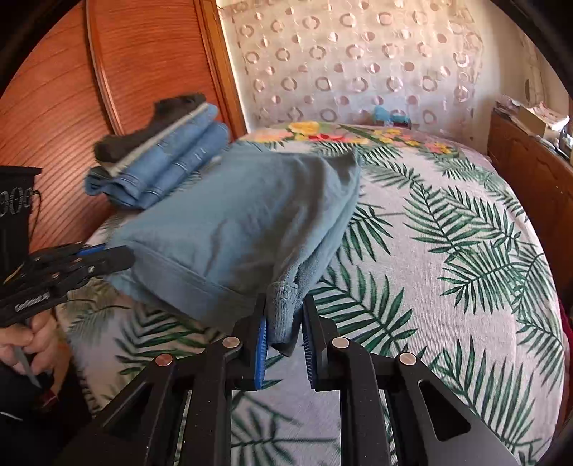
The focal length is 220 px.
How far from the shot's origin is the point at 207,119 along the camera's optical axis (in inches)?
16.53

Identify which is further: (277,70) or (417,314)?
(277,70)

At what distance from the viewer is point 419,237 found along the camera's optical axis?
0.21m

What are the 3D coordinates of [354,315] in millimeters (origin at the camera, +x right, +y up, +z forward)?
(57, -51, 170)

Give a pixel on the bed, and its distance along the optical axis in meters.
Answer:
(448, 251), 0.190 meters

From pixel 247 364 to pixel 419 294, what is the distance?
0.531 ft

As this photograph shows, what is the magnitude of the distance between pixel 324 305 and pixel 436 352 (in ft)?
0.33

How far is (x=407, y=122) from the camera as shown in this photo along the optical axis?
1503mm

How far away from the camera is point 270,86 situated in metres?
1.80

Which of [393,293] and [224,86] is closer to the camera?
[393,293]

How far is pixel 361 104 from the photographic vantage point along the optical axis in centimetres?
163.8

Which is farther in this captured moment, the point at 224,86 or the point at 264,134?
the point at 264,134

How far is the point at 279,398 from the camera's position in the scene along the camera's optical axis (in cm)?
13.7

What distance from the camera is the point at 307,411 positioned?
5.01 inches

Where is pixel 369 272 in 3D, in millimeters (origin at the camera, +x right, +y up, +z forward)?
(78, -19, 195)

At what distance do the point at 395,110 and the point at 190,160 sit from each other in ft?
6.42

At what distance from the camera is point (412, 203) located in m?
0.25

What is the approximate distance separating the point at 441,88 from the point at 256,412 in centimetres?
225.6
